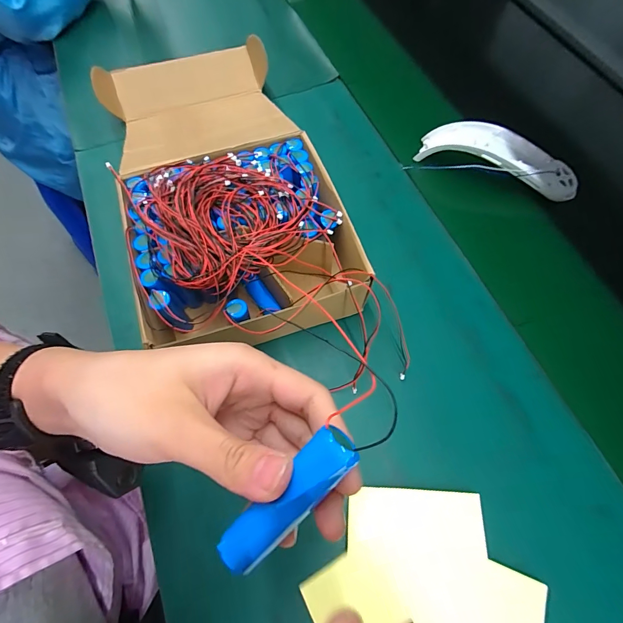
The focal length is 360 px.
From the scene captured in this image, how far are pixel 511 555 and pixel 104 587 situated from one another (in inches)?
11.68

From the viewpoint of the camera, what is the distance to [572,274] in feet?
1.451

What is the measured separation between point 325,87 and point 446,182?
22.8cm

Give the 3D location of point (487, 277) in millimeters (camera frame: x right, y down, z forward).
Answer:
(248, -48, 505)

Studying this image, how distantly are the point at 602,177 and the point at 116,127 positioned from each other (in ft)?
6.519

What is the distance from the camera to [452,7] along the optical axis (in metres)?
1.494

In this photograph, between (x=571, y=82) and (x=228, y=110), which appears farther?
(x=571, y=82)

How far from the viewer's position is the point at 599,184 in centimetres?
166.1

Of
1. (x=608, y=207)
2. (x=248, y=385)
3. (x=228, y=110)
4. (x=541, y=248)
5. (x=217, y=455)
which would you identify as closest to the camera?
(x=217, y=455)

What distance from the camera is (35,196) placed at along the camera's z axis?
1.769 meters

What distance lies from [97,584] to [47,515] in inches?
3.32

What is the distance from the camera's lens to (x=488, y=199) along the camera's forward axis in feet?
1.592

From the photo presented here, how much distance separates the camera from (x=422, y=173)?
50.2cm

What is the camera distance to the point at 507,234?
0.484 metres

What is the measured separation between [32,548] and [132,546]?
19.7 centimetres

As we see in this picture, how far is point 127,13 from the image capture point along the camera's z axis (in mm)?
666

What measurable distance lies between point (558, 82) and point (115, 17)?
5.638 ft

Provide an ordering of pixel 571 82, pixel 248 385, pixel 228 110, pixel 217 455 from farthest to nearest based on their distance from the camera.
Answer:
1. pixel 571 82
2. pixel 228 110
3. pixel 248 385
4. pixel 217 455

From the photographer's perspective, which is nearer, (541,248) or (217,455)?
(217,455)

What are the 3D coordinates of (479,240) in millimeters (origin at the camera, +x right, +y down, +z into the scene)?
(237, -100, 506)

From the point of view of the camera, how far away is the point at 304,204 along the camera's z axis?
13.60 inches

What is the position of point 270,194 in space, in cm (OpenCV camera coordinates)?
(-4.1, -11.5, 35.2)

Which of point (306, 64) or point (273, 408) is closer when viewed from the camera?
point (273, 408)
